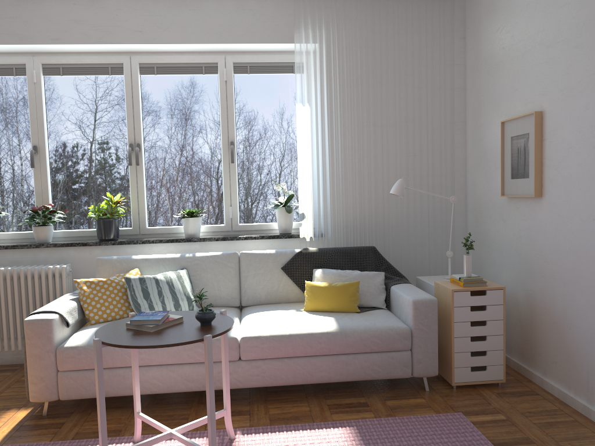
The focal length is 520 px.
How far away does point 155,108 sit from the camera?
14.0 feet

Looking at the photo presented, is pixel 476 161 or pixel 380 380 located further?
pixel 476 161

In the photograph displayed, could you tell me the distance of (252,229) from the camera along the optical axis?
14.3 ft

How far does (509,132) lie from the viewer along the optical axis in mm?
3470

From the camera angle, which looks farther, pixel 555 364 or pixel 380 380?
pixel 380 380

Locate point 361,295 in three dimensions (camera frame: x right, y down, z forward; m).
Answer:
(0.44, 0.44, 3.55)

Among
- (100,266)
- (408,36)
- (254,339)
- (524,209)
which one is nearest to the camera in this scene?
(254,339)

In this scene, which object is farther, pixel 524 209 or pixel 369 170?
pixel 369 170

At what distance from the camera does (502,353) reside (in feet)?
10.6

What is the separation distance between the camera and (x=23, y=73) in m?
4.12

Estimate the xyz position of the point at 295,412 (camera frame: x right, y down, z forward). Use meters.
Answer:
(-0.01, 1.04, 2.98)

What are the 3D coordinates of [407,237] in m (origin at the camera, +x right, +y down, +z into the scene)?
(0.89, 0.05, 4.18)

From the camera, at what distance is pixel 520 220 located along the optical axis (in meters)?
3.46

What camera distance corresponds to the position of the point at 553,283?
3.10 metres

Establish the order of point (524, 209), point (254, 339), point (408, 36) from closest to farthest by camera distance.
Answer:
point (254, 339) → point (524, 209) → point (408, 36)

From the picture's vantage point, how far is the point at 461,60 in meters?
4.21

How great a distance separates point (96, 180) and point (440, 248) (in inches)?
114

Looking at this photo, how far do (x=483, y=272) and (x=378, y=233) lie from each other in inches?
34.1

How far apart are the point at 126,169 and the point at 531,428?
11.3 feet

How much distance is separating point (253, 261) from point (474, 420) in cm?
183

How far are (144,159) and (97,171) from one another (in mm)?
399

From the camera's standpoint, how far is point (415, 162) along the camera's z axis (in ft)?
13.7

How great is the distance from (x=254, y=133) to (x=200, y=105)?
1.63 ft
